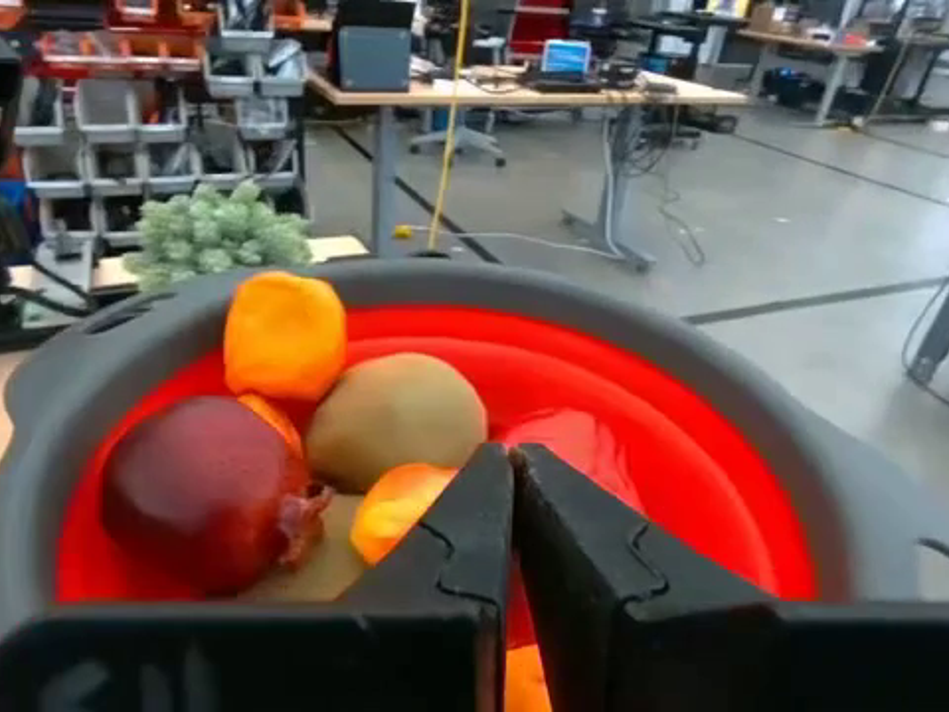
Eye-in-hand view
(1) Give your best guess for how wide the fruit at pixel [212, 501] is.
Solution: About 2 inches.
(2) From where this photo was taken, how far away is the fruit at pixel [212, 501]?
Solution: About 6 inches.
